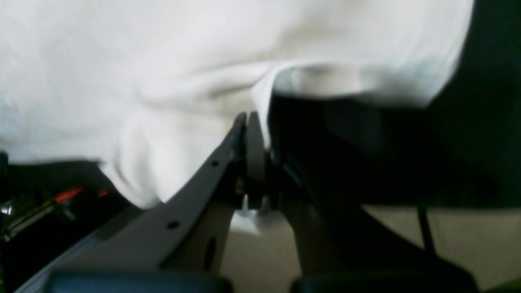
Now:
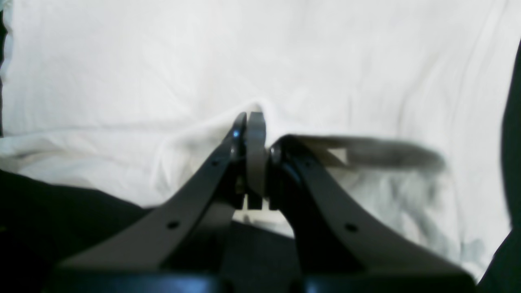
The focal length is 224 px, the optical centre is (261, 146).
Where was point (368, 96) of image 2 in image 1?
out of view
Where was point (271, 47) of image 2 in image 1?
out of view
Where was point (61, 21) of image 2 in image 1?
out of view
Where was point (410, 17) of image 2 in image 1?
out of view
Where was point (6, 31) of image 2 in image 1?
out of view
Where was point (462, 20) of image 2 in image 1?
out of view
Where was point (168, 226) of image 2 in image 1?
on the gripper
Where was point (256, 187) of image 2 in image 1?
on the gripper
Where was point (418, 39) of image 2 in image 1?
out of view
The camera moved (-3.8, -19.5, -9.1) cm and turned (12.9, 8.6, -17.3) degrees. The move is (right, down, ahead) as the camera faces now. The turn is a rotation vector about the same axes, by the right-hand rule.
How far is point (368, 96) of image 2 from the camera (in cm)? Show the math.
Match in image 1: out of view, so can't triangulate
Estimated depth ≈ 16.5 cm
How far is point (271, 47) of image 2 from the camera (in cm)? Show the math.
Match in image 1: out of view, so can't triangulate
Estimated depth ≈ 18.8 cm
